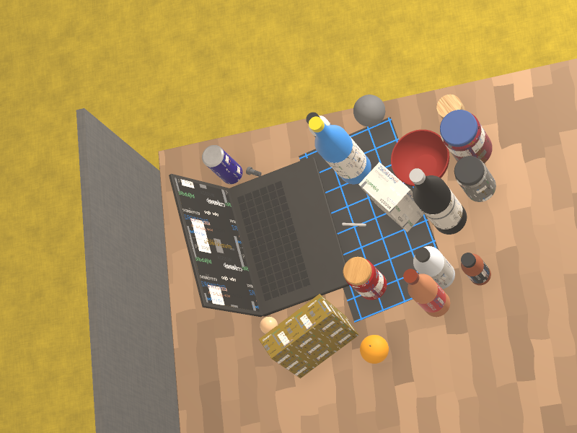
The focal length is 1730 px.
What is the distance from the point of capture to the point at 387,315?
12.518 ft

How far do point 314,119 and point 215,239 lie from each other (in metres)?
0.40

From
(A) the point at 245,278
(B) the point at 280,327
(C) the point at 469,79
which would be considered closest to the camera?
(B) the point at 280,327

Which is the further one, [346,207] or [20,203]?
[20,203]

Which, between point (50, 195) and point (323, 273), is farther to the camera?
point (50, 195)

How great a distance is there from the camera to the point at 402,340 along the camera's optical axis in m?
3.79

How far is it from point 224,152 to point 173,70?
1361 mm

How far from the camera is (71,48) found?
5.38 meters

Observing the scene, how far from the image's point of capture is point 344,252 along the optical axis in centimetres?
389.3

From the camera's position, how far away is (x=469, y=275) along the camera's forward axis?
3.70m

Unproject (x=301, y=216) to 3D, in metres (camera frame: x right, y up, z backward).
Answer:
(0.029, 0.001, -3.940)

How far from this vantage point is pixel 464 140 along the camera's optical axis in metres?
3.72

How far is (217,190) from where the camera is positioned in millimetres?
3979

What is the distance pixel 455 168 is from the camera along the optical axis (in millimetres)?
3732

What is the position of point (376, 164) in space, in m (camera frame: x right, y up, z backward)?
(0.192, 0.112, -3.764)

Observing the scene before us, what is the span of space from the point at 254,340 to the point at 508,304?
0.58 m

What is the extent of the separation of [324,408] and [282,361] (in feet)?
0.56
